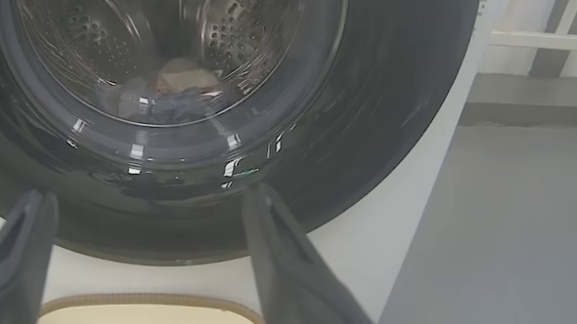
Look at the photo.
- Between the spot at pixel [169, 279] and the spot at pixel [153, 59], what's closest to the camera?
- the spot at pixel [153, 59]
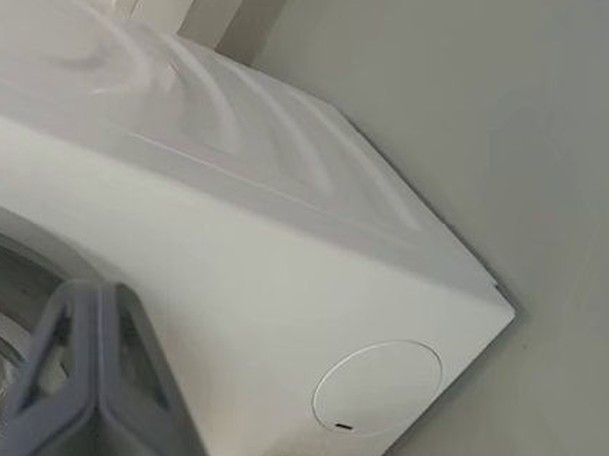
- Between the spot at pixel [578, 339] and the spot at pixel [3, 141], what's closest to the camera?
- the spot at pixel [3, 141]
